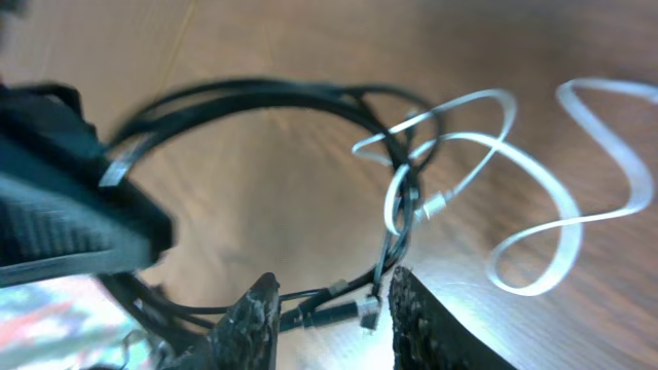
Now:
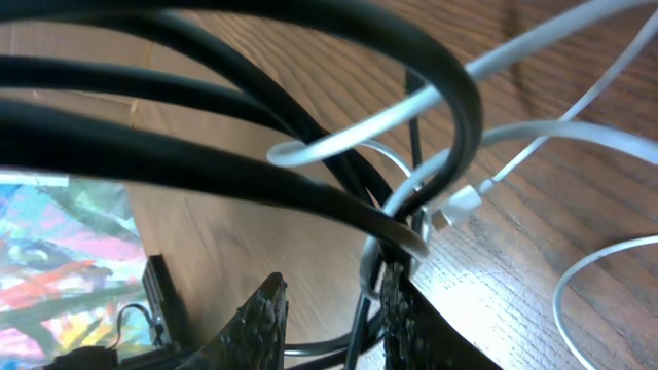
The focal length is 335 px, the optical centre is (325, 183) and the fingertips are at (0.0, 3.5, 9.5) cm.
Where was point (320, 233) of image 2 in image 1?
[327, 248]
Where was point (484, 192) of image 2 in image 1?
[449, 200]
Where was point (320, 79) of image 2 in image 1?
[324, 128]
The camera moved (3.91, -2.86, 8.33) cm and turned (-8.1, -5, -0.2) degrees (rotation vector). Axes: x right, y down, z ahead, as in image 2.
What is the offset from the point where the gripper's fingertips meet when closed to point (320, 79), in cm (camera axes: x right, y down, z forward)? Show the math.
Match in image 1: (324, 128)
Lens distortion: small
Without the rotation = (324, 128) rotated by (8.1, 5, 0.2) degrees = (354, 78)
Parallax in x = 354 - 320 = 34 px
Pixels from centre = 354 - 325 = 29 px
Depth = (focal length × move right - pixels from centre × move ahead) / parallax = (335 × 3.91 - 29 × 8.33) / 34 = (1309.85 - 241.57) / 34 = 1068.28 / 34 = 31.4 cm
Right of the camera = (x - centre x) × depth / focal length = (320 - 325) × 31.4 / 335 = -0.5 cm
Down from the camera = (y - centre y) × depth / focal length = (79 - 183) × 31.4 / 335 = -9.7 cm
Offset = (right, down, depth) - fingertips = (-0.5, -9.7, 31.4) - (0.0, 3.5, 9.5) = (-0.5, -13.2, 21.9) cm
Between the fingers? no
